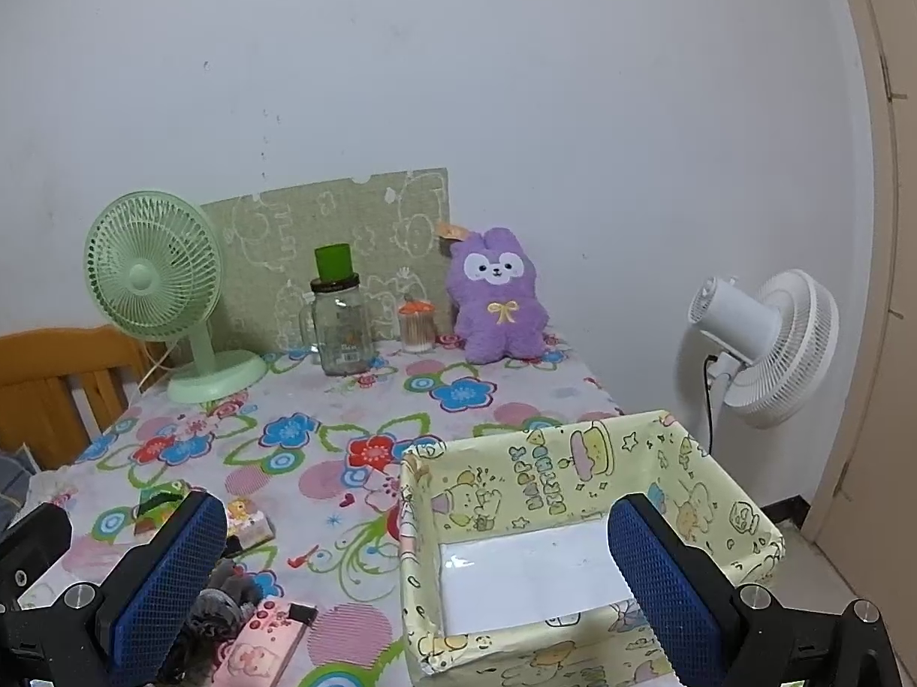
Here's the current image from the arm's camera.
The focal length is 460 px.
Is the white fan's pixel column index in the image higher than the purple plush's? Yes.
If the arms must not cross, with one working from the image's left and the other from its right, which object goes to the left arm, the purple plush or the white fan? The purple plush.
